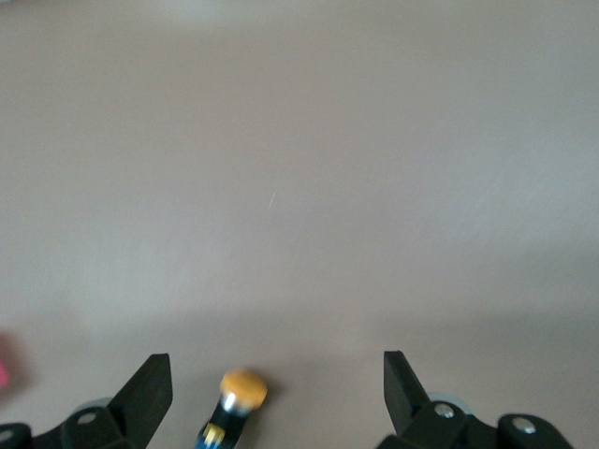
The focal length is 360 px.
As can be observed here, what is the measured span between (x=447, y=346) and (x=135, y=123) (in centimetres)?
35.8

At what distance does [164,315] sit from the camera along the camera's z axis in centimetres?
33.7

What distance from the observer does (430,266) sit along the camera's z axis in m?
0.30

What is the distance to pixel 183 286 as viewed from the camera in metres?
0.34

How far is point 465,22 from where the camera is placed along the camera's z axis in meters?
0.32

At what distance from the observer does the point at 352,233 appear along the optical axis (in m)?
0.32

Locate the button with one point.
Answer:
(238, 398)

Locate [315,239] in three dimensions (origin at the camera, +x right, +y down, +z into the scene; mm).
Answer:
(13, 12, 321)

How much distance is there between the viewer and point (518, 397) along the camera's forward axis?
28.2cm

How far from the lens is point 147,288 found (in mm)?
342

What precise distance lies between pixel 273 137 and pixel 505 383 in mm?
285

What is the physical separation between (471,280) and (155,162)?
30.7 cm

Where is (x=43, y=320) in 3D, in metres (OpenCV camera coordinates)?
(-0.257, 0.094, 0.357)

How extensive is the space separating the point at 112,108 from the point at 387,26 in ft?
0.92

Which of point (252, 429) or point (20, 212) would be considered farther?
point (20, 212)

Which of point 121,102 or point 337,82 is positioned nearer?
point 337,82

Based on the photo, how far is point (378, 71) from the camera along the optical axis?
327 millimetres
